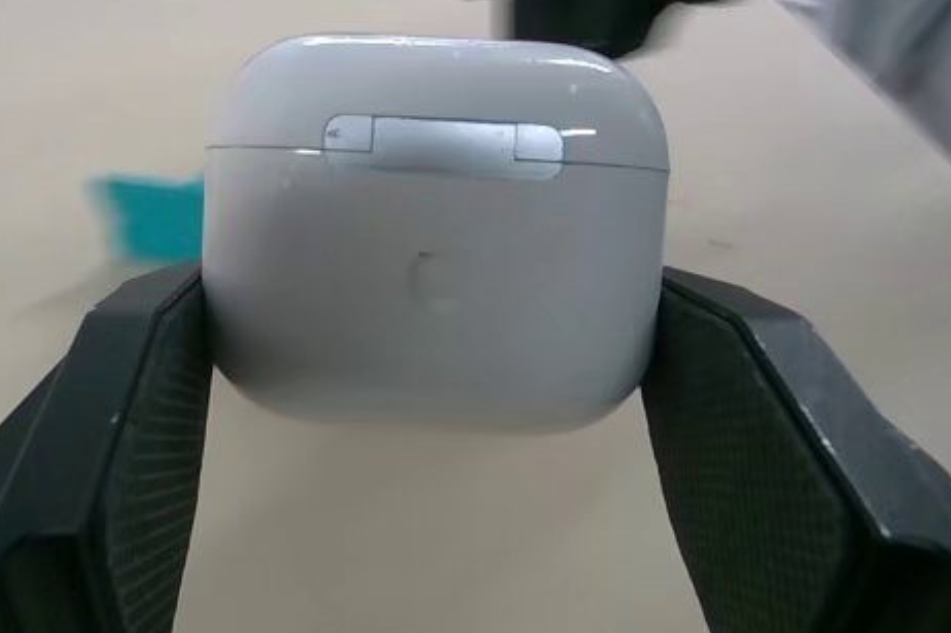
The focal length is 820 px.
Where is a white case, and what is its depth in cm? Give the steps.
Location: (436, 211)
Opposite edges: (208, 219), (661, 242)
Apparent span = sqrt((661 - 208)^2 + (242 - 219)^2) = 454 px
Real span: about 5.0 cm
Depth = focal length * real span / apparent span = 820 * 5.0 / 454 = 9.0 cm
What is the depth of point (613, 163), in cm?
8.6
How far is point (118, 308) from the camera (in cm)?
8.5
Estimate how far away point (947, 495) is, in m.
0.060
